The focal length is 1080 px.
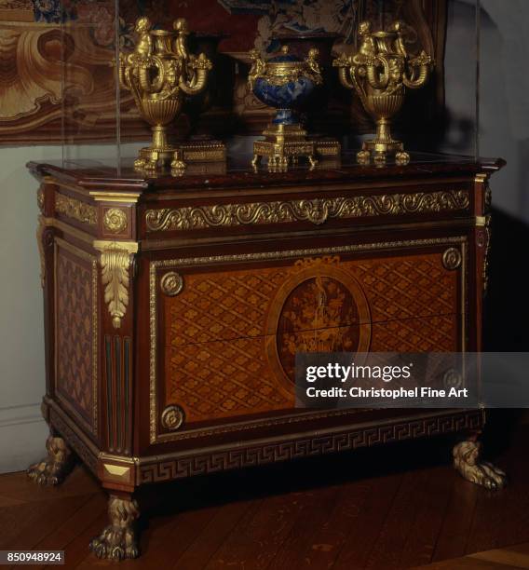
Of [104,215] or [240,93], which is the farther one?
[240,93]

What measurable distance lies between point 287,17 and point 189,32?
670 millimetres

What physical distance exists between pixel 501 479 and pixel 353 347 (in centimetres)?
79

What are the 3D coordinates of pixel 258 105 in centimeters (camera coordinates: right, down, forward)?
(-2, -68, 412)

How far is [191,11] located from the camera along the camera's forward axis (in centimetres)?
395

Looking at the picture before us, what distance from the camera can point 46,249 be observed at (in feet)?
12.6

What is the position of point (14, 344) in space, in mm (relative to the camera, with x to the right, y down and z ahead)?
(-926, 219, 4012)

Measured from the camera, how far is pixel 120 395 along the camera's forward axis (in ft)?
11.0

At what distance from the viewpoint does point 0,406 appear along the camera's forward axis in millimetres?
4031

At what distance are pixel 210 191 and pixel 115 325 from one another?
50 cm

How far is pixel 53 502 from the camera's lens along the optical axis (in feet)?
12.4

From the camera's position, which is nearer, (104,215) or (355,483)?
(104,215)

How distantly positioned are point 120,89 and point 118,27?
20 centimetres

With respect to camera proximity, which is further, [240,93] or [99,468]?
[240,93]

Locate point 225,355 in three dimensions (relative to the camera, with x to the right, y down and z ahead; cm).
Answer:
(-12, 22, 346)

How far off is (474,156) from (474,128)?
0.40 feet

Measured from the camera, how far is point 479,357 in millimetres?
3893

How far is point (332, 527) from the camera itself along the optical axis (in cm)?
356

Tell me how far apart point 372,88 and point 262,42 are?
53 cm

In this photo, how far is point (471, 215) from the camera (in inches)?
149

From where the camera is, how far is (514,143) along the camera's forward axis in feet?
15.9
